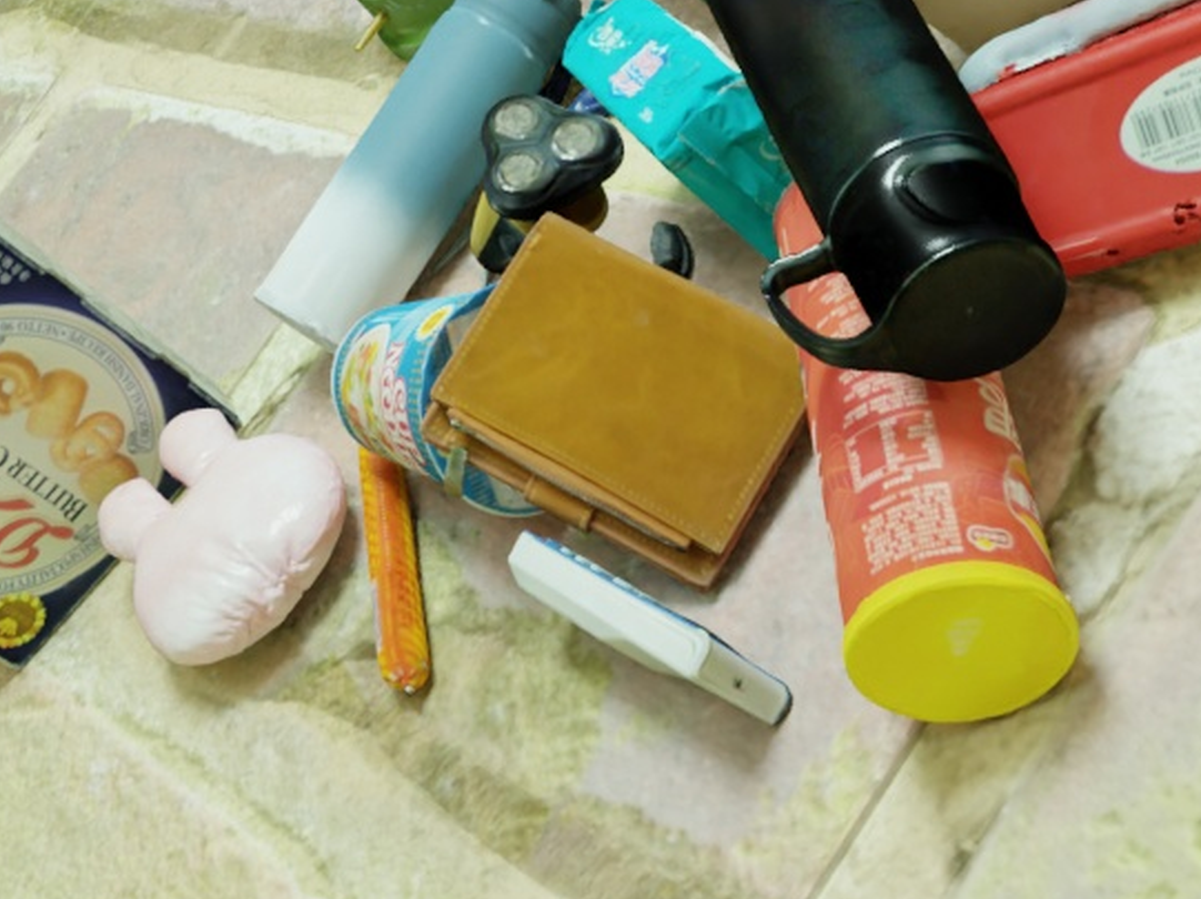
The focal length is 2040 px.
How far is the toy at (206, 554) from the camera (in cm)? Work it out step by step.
Opposite edges: (320, 446), (153, 647)
Real size across the view ≈ 12.3 cm
Apparent size = √((320 - 153)² + (647 - 446)²) = 261 px
Depth = focal length × real size / apparent size = 2040 × 12.3 / 261 = 96.1 cm
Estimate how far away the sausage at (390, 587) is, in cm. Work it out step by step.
Opposite edges: (381, 456), (409, 696)
Real size across the view ≈ 10.6 cm
Apparent size = √((409 - 381)² + (696 - 456)²) = 242 px
Depth = focal length × real size / apparent size = 2040 × 10.6 / 242 = 89.4 cm
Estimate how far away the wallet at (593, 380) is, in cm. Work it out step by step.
Opposite edges: (468, 328), (775, 480)
Real size across the view ≈ 13.2 cm
Apparent size = √((775 - 468)² + (480 - 328)²) = 343 px
Depth = focal length × real size / apparent size = 2040 × 13.2 / 343 = 78.5 cm
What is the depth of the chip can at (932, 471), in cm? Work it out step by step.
Opposite edges: (840, 273), (912, 720)
Real size across the view ≈ 15.6 cm
Apparent size = √((912 - 840)² + (720 - 273)²) = 453 px
Depth = focal length × real size / apparent size = 2040 × 15.6 / 453 = 70.3 cm
